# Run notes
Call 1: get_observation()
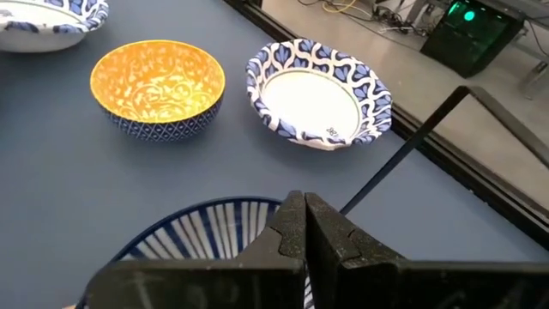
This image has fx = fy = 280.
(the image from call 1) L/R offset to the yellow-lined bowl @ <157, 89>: 14.9 centimeters left
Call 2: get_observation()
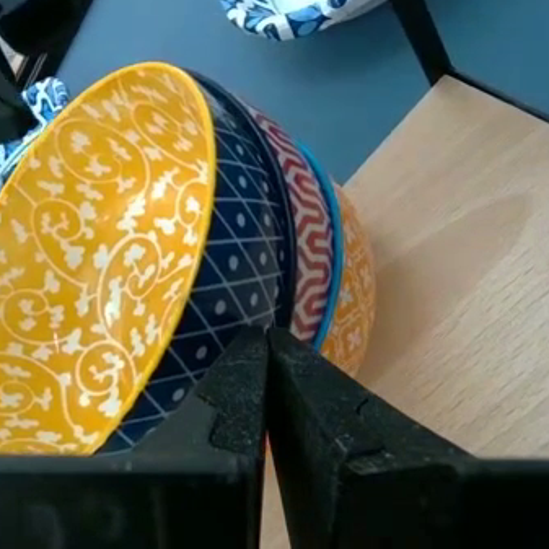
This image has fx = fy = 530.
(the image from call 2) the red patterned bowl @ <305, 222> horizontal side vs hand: right
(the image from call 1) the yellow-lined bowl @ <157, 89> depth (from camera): 31.7 centimeters
